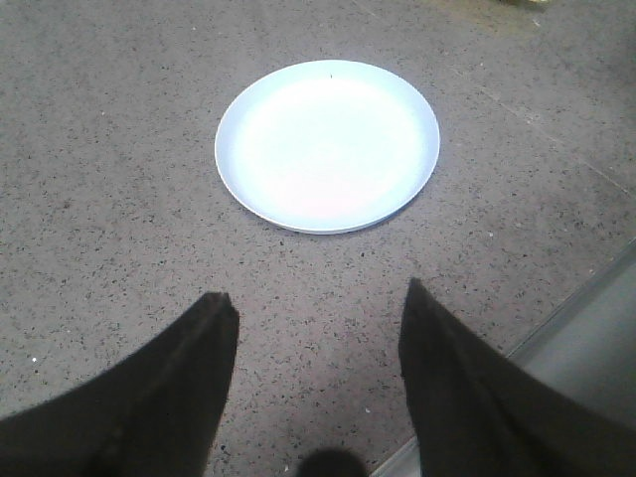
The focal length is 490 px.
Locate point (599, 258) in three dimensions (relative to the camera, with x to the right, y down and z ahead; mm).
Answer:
(197, 30, 345)

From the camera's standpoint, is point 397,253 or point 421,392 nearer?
point 421,392

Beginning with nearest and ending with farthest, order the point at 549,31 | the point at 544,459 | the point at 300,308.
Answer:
the point at 544,459 < the point at 300,308 < the point at 549,31

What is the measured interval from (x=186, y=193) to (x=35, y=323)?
0.463 feet

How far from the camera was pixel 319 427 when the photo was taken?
295 mm

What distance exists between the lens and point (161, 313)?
34.2 cm

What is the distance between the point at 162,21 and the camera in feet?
1.742

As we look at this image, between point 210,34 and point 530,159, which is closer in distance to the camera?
point 530,159

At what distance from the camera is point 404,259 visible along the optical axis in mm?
353

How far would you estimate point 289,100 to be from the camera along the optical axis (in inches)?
17.44

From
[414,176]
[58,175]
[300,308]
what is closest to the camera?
[300,308]

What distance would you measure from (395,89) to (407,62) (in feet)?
0.191

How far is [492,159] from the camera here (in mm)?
399

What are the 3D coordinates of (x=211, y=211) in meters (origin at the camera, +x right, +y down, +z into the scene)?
(-0.085, -0.004, 0.387)

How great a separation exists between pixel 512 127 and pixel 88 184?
1.180 feet

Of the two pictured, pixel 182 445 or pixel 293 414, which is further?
pixel 293 414

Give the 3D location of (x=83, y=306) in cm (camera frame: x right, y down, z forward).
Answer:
(-16.7, 6.4, 34.9)

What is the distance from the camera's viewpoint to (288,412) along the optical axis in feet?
0.987

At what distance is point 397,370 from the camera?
0.311 metres

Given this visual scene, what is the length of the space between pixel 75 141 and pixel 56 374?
211mm

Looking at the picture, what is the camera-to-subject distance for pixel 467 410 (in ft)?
0.273

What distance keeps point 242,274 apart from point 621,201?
0.945ft

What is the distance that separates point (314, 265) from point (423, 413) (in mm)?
252
